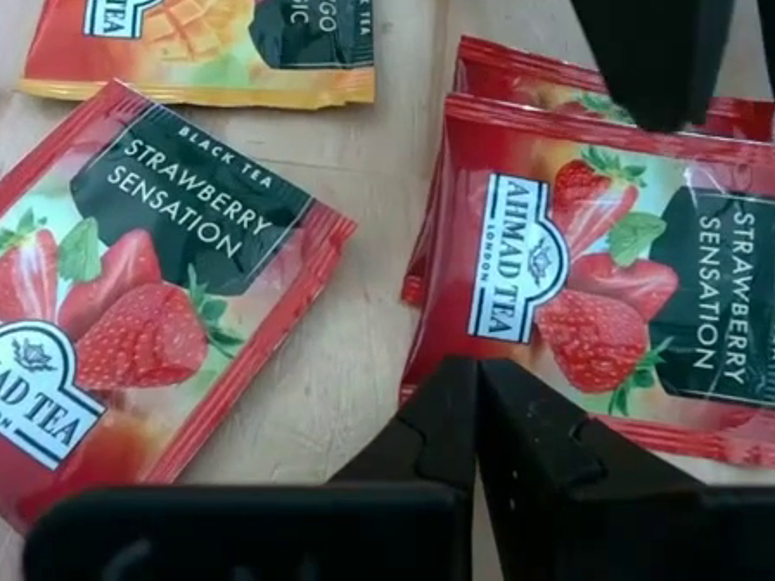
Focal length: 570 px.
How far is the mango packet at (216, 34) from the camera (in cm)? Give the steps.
Real size ≈ 7.0 cm
Edges: (35, 34), (372, 34)
Size in pixels = 372 - 35 = 337 px
Distance = focal length × real size / size in pixels = 570 × 7.0 / 337 = 11.8 cm
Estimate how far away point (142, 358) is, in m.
0.094
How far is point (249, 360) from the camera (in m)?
0.098
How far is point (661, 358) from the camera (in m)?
0.107
